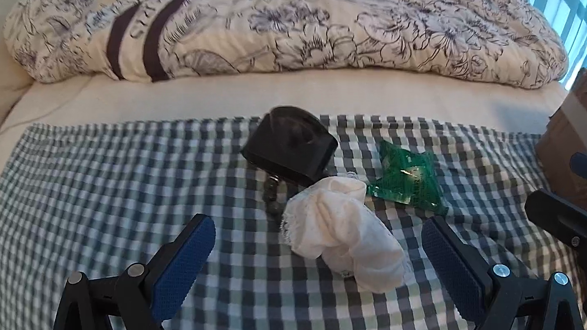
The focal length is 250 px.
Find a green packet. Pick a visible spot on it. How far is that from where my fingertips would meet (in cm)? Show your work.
Where the fingertips would meet: pixel (317, 211), depth ≈ 13.1 cm
Green packet: pixel (408, 181), depth ≈ 20.1 cm
Forward = object depth − fingertip depth = 20.1 − 13.1 = 7.0 cm
Right of the fingertips ≈ 7.6 cm
Down from the fingertips ≈ -0.4 cm
Total distance = √(forward² + right² + down²) = √(7.0² + 7.6² + (-0.4)²) = 10.3 cm
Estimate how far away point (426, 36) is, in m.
0.329
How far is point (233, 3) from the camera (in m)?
0.359
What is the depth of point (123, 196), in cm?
19.0
